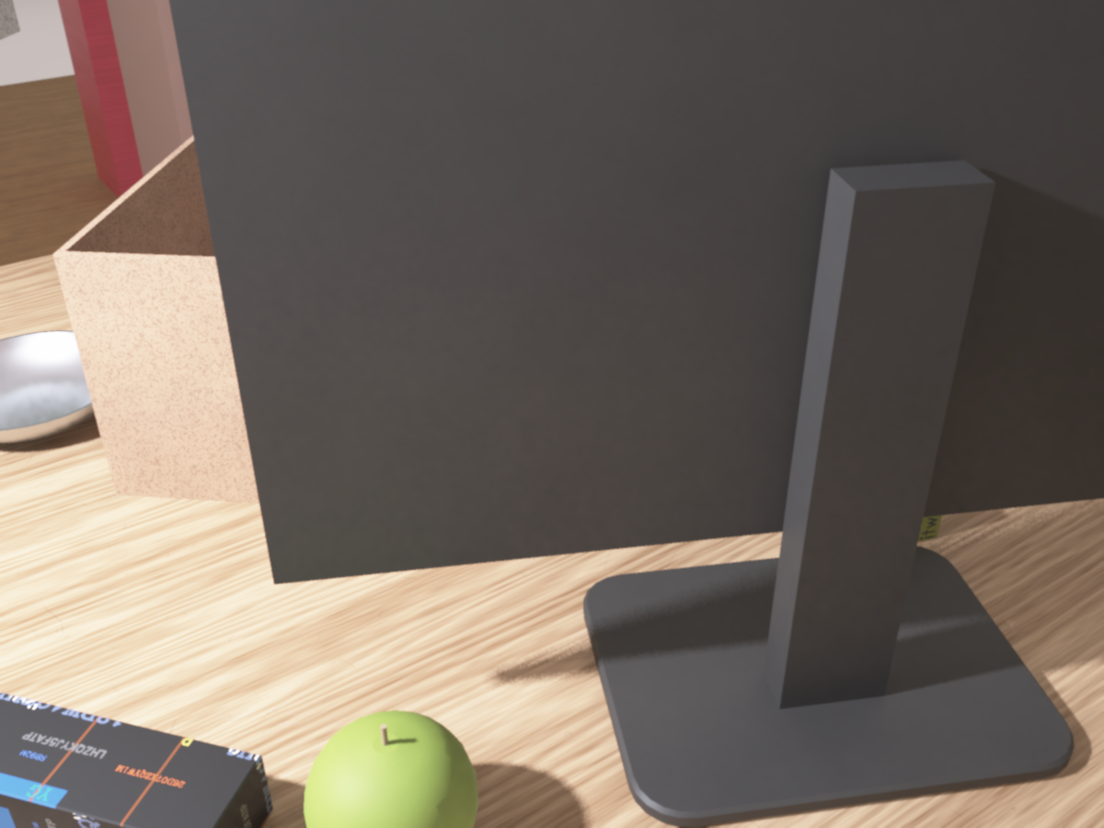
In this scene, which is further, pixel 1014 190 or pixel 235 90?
pixel 1014 190

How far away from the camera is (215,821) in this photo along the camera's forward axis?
46.4 centimetres

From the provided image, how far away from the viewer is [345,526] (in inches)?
19.10

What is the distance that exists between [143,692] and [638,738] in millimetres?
258

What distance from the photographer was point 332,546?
48.9 cm

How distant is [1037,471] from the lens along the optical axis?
531 millimetres

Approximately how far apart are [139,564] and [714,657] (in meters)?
0.344

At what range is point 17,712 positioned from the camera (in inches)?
20.30

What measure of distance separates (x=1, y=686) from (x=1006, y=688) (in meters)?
0.519

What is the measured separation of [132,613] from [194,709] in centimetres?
9.1

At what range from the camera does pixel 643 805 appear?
50.9 cm

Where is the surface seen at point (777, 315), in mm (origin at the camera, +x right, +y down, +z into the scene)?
(94, -41, 463)

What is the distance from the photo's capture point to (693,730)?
541 millimetres

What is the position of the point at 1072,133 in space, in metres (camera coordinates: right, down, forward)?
(0.206, -0.111, 0.440)

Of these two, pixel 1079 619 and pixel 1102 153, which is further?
pixel 1079 619

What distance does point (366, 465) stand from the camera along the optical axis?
47.0 cm
